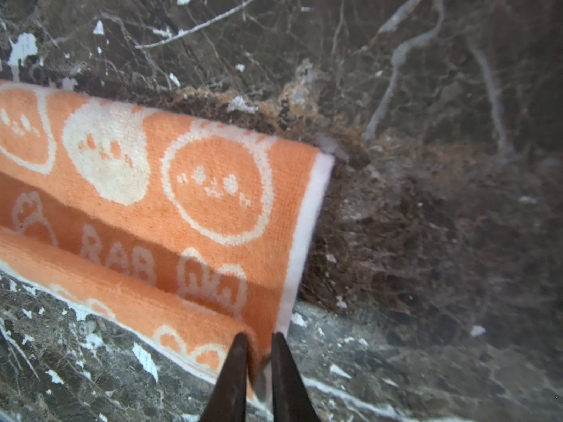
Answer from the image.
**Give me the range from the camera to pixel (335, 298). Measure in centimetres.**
11.4 cm.

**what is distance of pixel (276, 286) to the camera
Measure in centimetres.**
10.0 cm.

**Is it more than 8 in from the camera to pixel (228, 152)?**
No.

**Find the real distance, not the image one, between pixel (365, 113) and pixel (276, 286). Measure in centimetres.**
7.4 cm.

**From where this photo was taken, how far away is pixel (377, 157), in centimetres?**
9.8 cm.

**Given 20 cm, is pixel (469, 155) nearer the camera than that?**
Yes.

